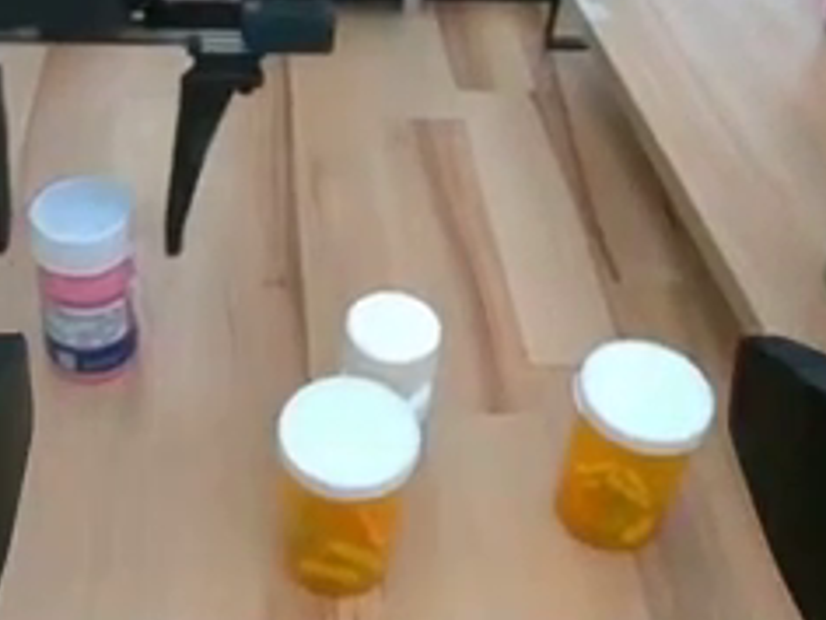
Which horizontal direction must the white-capped orange medicine bottle @ (642, 397) itself travel to be centred in the picture?
Left.
Can you tell me if the white-capped orange medicine bottle @ (642, 397) is too wide for a gripper that opens to 9 cm? (Y/N)
N.
